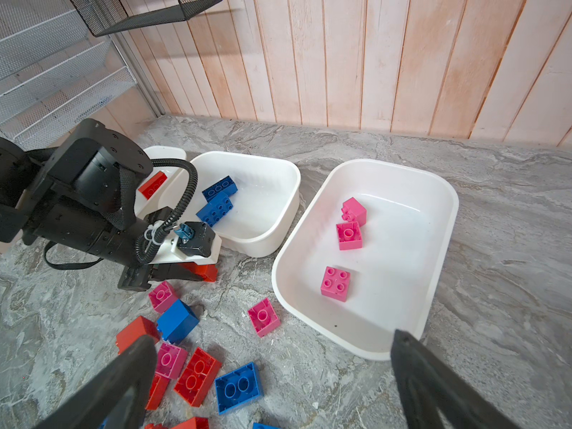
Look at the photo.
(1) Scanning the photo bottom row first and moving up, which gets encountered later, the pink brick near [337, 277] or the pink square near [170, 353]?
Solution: The pink brick.
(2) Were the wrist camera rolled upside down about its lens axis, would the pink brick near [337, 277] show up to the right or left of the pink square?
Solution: Left.
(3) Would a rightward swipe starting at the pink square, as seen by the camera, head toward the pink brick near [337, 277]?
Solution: Yes.
